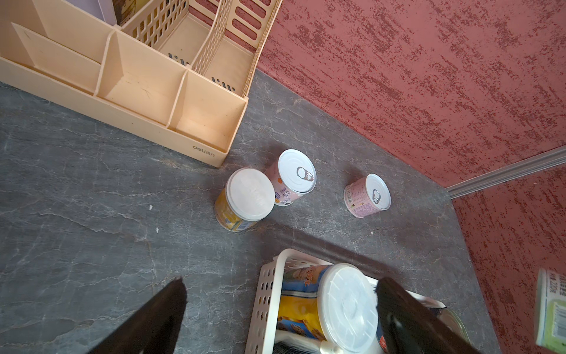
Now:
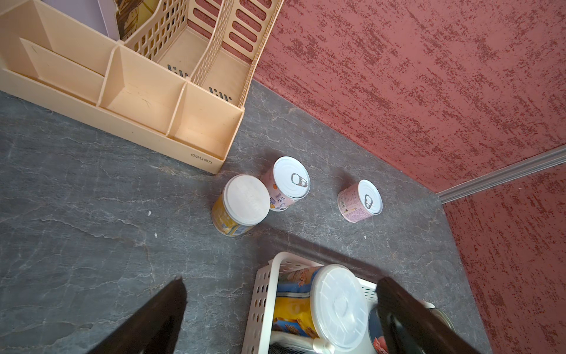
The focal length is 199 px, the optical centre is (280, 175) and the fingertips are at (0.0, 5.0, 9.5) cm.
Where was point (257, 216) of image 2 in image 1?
[262, 211]
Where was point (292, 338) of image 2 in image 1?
[298, 338]
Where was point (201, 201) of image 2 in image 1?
[204, 195]
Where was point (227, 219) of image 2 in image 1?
[230, 214]
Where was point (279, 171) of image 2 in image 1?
[285, 164]
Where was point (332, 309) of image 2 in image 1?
[340, 311]
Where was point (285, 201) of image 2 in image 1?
[290, 196]
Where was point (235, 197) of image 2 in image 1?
[238, 191]
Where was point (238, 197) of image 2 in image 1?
[242, 191]
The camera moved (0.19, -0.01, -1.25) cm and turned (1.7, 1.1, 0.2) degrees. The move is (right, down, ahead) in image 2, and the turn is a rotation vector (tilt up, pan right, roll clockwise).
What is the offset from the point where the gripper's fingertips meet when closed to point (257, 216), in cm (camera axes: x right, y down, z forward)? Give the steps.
Same point in image 1: (262, 211)
Lens distortion: small
With the camera's turn undone = (262, 211) rotated by (-1.7, -1.1, -0.2) degrees = (258, 217)
Parallax in x = 258 - 257 = 1 px, too small to triangulate
Depth by eye ~ 26.1 cm
Right of the camera ~ -3.0 cm
Down from the camera ~ 5.0 cm
Offset = (right, down, depth) - fingertips = (-3.0, 5.0, 26.1) - (0.0, 5.0, 9.5) = (-3.0, 0.0, 16.6) cm
Between the fingers? no
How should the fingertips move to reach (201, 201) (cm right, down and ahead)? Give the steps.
Same point in image 1: (204, 195)
Lens distortion: small
With the camera's turn undone = (204, 195) rotated by (-1.7, -1.1, -0.2) degrees = (199, 201)
Parallax in x = 199 - 201 = -2 px, too small to triangulate
Depth by eye ~ 30.6 cm
Right of the camera ~ -12.2 cm
Down from the camera ~ 3.8 cm
Offset = (right, down, depth) - fingertips = (-12.2, 3.8, 30.6) - (0.0, 5.0, 9.5) = (-12.2, -1.2, 21.1) cm
Between the fingers? no
